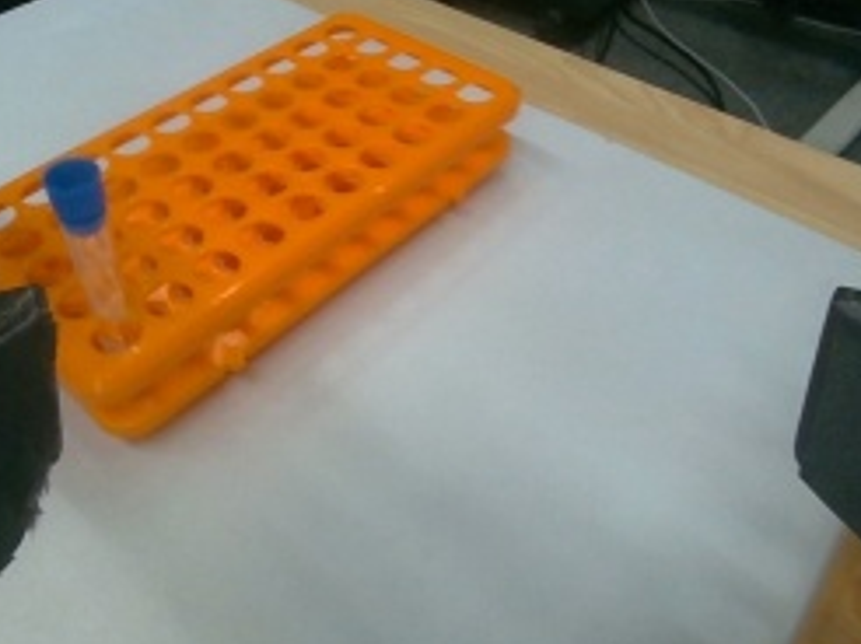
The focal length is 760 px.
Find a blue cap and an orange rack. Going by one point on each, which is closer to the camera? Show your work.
Blue cap: at (75, 176), depth ≈ 21.4 cm
Orange rack: at (302, 159), depth ≈ 33.5 cm
Depths: 21.4 < 33.5
Answer: blue cap
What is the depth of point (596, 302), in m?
0.330
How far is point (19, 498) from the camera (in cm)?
7.7
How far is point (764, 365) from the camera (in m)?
0.303
